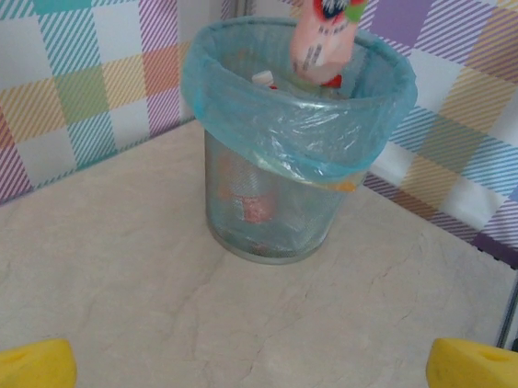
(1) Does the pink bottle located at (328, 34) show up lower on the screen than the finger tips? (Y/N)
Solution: N
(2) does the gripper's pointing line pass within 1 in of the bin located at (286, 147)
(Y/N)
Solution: N
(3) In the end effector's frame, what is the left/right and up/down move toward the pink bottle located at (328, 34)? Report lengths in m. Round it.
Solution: 0.08 to the right, 0.08 up
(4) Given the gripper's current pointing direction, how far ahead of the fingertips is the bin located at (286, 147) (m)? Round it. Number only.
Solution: 0.31
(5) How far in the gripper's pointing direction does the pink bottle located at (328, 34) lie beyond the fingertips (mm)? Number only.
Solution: 352
